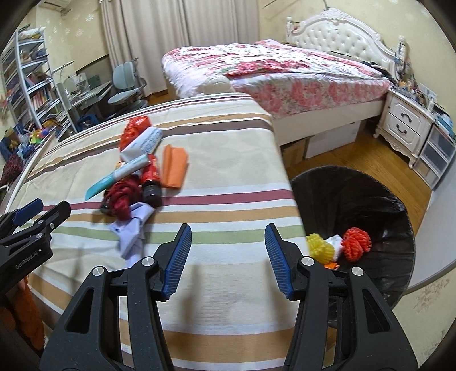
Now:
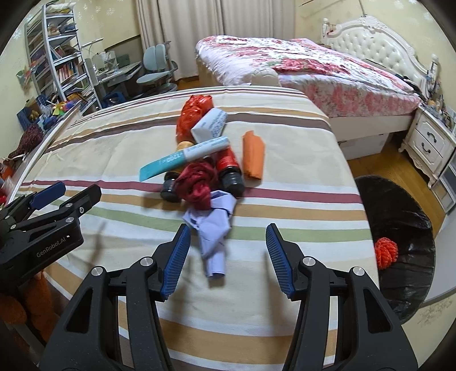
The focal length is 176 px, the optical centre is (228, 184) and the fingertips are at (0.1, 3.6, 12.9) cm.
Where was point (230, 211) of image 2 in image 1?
[143, 219]
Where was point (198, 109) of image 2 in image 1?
[132, 131]
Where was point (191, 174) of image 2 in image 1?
[115, 191]
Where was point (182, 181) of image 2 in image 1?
[110, 198]
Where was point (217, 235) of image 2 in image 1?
[129, 240]
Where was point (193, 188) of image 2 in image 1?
[115, 202]
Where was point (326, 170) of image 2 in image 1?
[251, 169]
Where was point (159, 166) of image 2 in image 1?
[97, 187]
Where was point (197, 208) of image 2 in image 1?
[120, 219]
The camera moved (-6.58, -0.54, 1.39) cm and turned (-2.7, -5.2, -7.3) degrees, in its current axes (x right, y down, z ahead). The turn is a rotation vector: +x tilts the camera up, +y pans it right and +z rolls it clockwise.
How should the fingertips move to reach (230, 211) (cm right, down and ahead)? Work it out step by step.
Match in image 1: (143, 219)
Lens distortion: too large to triangulate
Estimated depth ≈ 13.3 cm
Right of the camera = (x − centre x) × depth ÷ focal length = (230 − 228) × 13.3 ÷ 176 = 0.2 cm
Down from the camera = (y − centre y) × depth ÷ focal length = (211 − 184) × 13.3 ÷ 176 = 2.0 cm
From the fingertips = (right, down, depth) − fingertips = (0.2, 2.0, 13.3) − (0.1, 3.6, 12.9) = (0.1, -1.6, 0.4) cm
Is that point where the fingertips would close? maybe
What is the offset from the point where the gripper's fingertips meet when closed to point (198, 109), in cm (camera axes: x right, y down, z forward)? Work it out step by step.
Match in image 1: (132, 131)
Lens distortion: too large to triangulate
Estimated depth ≈ 20.8 cm
Right of the camera ≈ -3.9 cm
Down from the camera ≈ -9.6 cm
From the fingertips = (right, down, depth) − fingertips = (-3.9, -9.6, 20.8) − (0.1, 3.6, 12.9) = (-4.0, -13.2, 7.9) cm
Is that point where the fingertips would close? no
